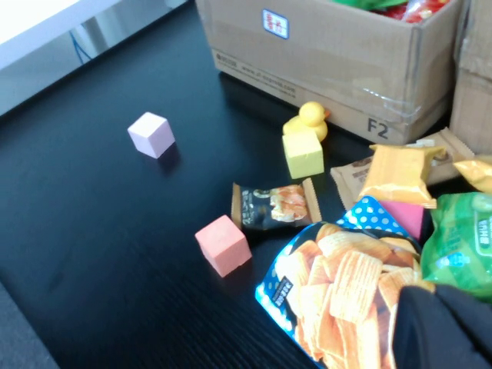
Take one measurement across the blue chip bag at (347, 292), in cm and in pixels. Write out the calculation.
Real size ≈ 12.9 cm
Endpoints: (296, 343), (407, 234)
Size in the image = √((407 - 296)² + (343 - 234)²) = 156 px
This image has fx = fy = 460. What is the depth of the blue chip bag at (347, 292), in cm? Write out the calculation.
Distance = focal length × real size / size in the image = 460 × 12.9 / 156 = 38.0 cm
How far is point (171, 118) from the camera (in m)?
0.618
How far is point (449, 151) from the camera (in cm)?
47.0
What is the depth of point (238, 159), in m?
0.548
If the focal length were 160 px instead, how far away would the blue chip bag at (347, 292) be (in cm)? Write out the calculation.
Distance = focal length × real size / size in the image = 160 × 12.9 / 156 = 13.2 cm
